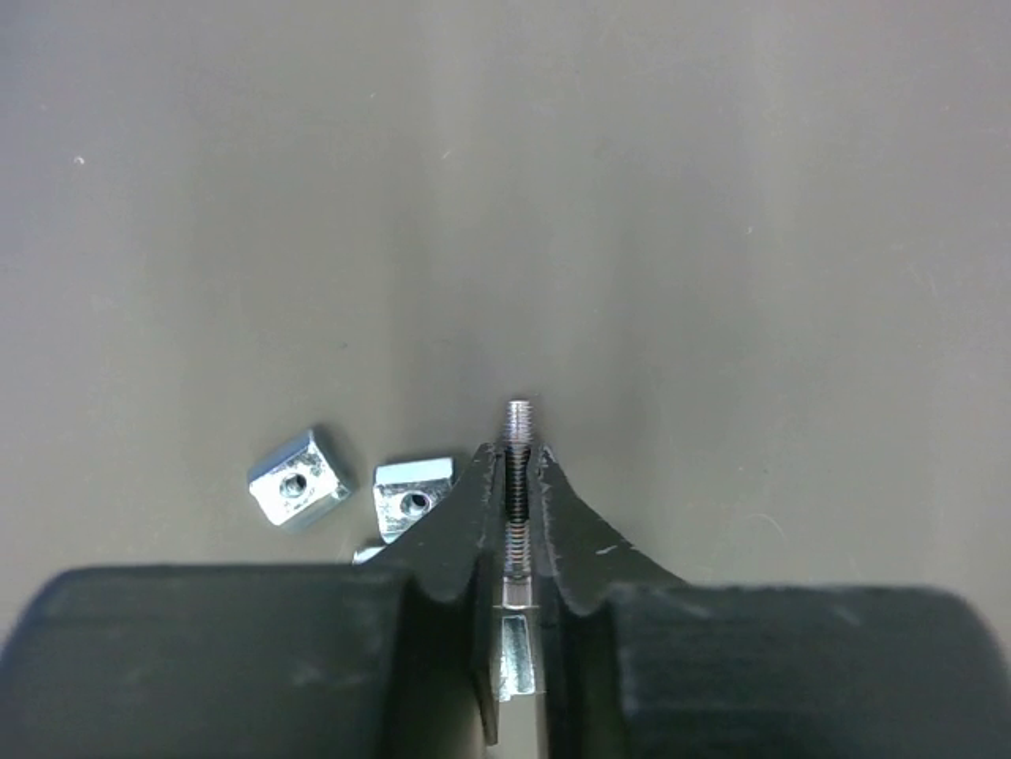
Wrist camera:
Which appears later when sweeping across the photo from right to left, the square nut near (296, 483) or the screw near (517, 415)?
The square nut.

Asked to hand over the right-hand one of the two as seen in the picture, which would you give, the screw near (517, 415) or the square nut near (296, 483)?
The screw.

